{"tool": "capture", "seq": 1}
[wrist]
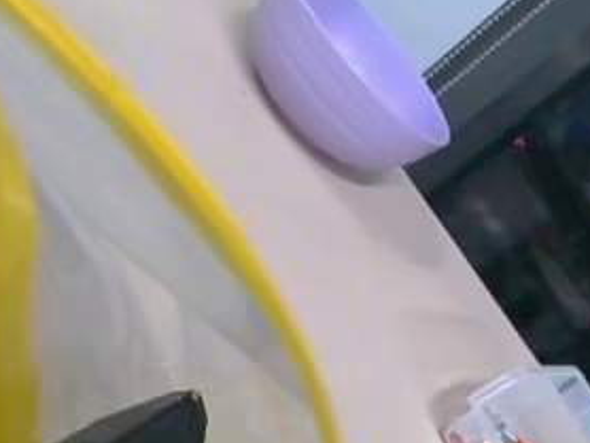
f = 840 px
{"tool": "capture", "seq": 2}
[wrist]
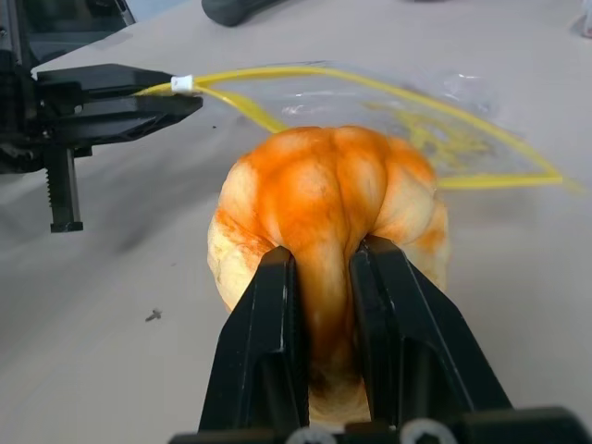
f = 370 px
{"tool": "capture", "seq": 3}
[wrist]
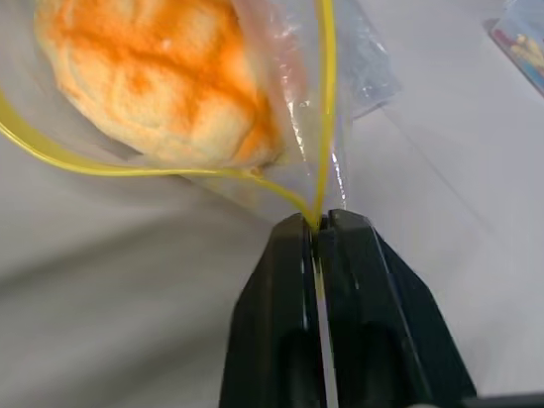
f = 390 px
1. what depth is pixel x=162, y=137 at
about 11.7 centimeters
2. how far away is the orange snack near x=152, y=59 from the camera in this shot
about 11.1 centimeters
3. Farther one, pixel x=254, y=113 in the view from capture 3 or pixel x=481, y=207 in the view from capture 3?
pixel x=481, y=207 in the view from capture 3
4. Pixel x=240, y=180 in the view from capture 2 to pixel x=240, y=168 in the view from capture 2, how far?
about 0.4 centimeters
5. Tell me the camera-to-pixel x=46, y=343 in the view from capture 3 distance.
about 10.1 centimeters
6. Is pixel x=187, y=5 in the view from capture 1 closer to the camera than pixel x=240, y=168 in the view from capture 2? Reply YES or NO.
NO
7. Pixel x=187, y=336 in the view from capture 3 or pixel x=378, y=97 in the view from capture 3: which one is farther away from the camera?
pixel x=378, y=97 in the view from capture 3
